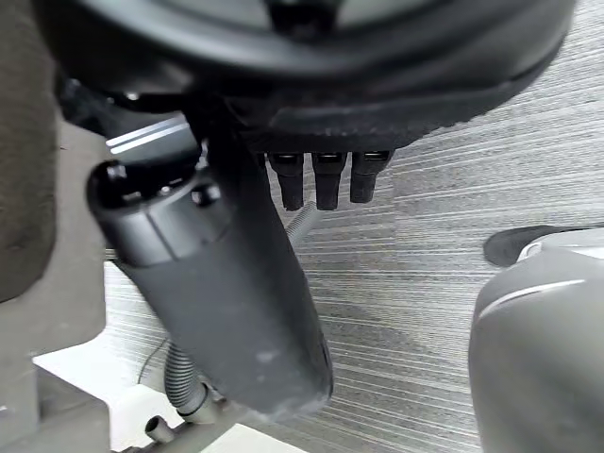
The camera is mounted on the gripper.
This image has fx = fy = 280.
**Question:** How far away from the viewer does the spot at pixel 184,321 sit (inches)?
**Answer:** About 2.4in.

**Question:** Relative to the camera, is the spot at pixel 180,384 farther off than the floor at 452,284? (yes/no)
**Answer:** No.

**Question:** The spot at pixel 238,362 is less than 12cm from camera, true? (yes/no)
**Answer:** Yes.

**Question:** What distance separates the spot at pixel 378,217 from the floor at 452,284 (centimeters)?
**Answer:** About 20.2cm.

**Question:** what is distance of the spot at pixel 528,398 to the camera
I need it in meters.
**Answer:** About 0.171m.

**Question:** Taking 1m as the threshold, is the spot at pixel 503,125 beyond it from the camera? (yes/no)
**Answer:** No.

